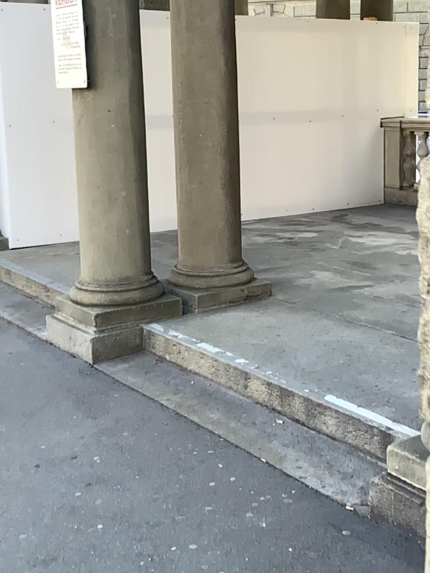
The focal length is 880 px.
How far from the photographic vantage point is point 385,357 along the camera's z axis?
424cm

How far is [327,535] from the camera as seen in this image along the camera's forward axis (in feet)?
9.98

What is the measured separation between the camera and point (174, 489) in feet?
11.3

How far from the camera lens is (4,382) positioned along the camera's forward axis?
483cm

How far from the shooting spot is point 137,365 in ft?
16.4

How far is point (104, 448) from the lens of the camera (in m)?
3.88

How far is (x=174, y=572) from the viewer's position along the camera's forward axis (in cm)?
287

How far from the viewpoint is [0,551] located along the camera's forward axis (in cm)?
306

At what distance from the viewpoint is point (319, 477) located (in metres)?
3.47
